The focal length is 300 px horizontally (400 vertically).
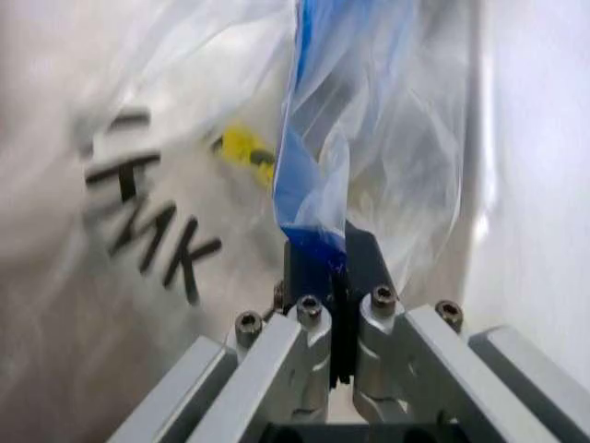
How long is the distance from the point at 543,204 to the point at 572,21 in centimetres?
11.6

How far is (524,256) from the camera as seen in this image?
0.948 feet

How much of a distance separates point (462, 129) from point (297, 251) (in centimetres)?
24.0

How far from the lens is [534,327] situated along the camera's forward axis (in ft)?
0.968

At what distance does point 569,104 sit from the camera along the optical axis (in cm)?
25.6

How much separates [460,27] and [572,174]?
0.458ft

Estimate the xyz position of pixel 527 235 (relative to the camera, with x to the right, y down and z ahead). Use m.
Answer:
(0.227, 0.009, 0.285)

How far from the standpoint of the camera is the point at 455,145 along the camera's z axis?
0.919 feet

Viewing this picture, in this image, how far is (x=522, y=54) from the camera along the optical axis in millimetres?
264

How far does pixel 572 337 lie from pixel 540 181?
0.384 ft

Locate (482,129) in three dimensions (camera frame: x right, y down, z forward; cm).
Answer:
(18.2, -6.7, 28.4)

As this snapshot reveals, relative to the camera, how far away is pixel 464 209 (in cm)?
29.3

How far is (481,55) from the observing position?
275 mm

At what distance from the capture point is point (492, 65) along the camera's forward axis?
0.275 meters

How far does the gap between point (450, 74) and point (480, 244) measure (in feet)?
0.431

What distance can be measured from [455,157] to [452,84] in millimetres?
51

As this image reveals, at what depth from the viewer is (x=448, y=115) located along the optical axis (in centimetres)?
27.8

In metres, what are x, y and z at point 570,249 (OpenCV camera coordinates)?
(0.255, 0.018, 0.272)
